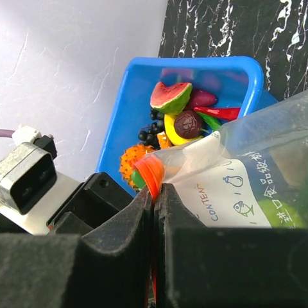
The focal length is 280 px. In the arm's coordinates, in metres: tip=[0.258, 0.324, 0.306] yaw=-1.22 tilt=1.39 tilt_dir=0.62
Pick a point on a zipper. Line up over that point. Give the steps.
Zipper: pixel (151, 174)
Spot straight below the gripper: (203, 196)
Error right in the picture ≈ 0.009 m (measured in the arm's xy plane; from this camera angle, the point appears left of the landing spot)
Error up in the picture ≈ 0.003 m
Picture right, in the arm's axes = (cos(yaw), sin(yaw)) = (cos(-1.22), sin(-1.22)) = (0.344, -0.939)
Picture up, in the arm's axes = (-sin(yaw), cos(yaw)) = (0.939, 0.344)
Move = error right × picture right + error up × picture up = 0.009 × (0.344, -0.939) + 0.003 × (0.939, 0.344) = (0.006, -0.007) m
New position = tip + move = (0.258, 0.324) + (0.006, -0.007) = (0.264, 0.317) m
Length of the move = √(0.006² + (-0.007)²) = 0.009 m
Lined up before the move (within 0.02 m)? 0.009 < 0.02, so yes
